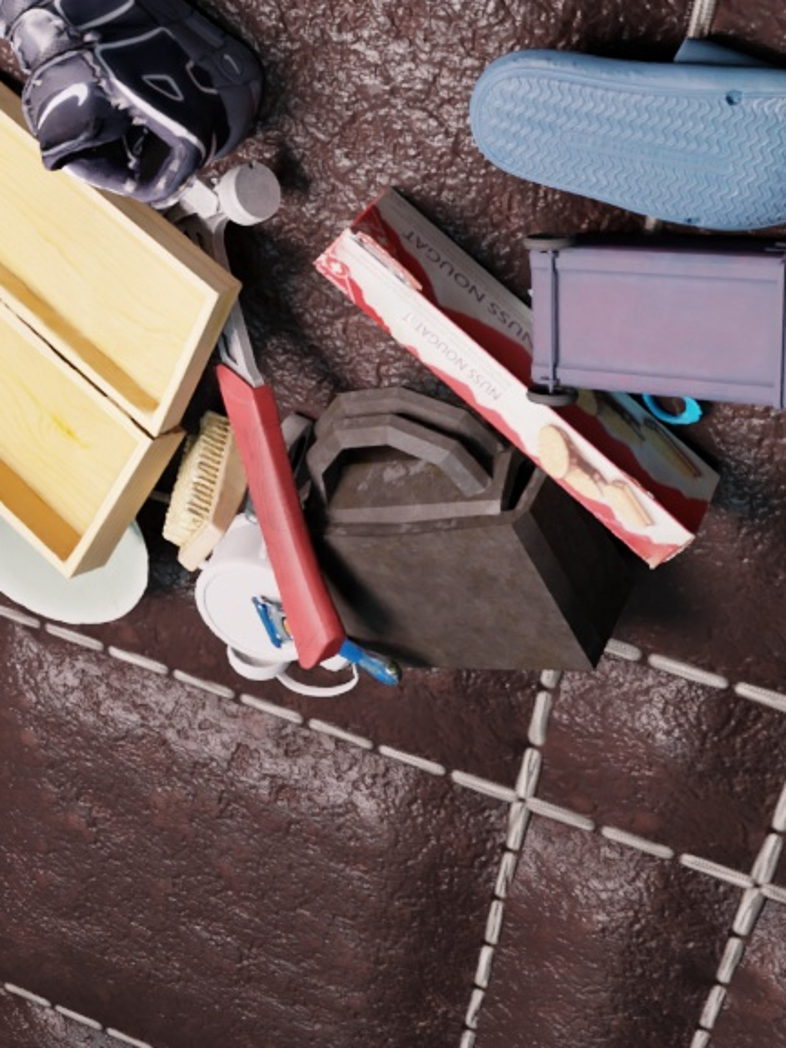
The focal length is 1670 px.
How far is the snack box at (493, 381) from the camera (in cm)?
100.0
